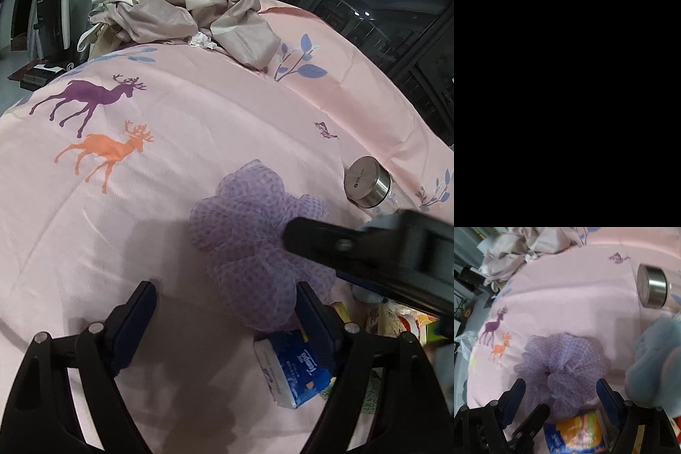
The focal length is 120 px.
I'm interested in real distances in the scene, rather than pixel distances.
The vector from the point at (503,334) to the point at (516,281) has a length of 180 millimeters.
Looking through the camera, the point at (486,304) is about 1205 millimeters away.
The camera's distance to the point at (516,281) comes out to 290 millimeters.
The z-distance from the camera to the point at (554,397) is 115 millimeters.
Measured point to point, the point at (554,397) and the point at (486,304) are 1610 millimeters apart.
